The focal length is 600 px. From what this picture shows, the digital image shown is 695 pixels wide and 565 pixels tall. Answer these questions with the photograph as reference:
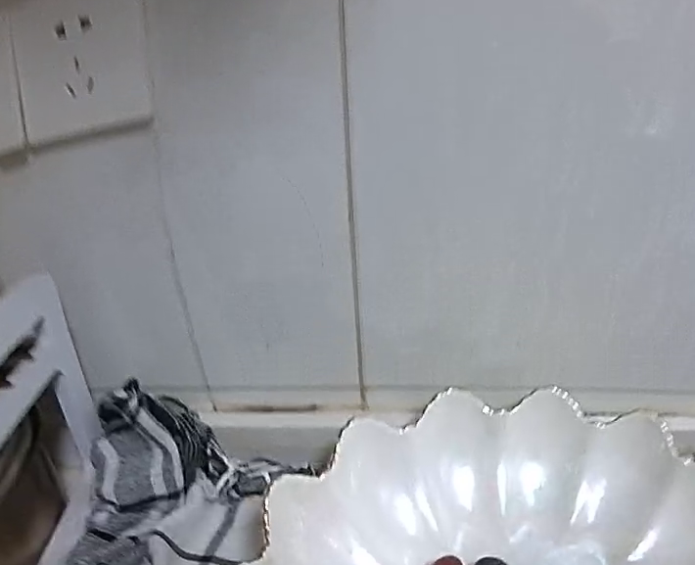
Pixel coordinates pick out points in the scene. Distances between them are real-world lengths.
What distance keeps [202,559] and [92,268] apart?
198 mm

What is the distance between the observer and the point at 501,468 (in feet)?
1.11

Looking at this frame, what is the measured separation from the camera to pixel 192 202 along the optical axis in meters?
0.34

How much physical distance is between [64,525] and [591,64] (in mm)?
409

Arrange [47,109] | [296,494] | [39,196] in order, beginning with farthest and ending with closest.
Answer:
[39,196] > [47,109] > [296,494]

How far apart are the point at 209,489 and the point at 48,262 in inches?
7.37

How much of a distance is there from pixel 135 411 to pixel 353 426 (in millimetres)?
138

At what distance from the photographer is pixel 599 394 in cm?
36.6

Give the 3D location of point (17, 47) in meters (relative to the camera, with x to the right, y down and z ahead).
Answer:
(-0.197, -0.153, 0.306)

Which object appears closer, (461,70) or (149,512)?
(461,70)

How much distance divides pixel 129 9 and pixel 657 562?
431 millimetres

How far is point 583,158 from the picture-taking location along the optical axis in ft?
1.01

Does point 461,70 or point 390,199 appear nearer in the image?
point 461,70

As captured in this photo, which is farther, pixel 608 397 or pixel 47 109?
pixel 608 397

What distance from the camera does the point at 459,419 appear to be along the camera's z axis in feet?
1.14

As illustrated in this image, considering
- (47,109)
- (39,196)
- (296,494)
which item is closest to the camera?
(296,494)

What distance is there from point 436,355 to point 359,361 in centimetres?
4.8

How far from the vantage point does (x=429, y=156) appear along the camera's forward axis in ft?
1.05

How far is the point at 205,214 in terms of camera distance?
1.142 feet

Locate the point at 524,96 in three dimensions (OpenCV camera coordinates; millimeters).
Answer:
(89, -102, 299)

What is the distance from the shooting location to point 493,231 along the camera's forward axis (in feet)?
1.09

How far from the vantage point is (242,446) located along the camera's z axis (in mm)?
391

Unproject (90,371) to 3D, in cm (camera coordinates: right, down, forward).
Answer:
(-18.6, 5.6, 40.4)
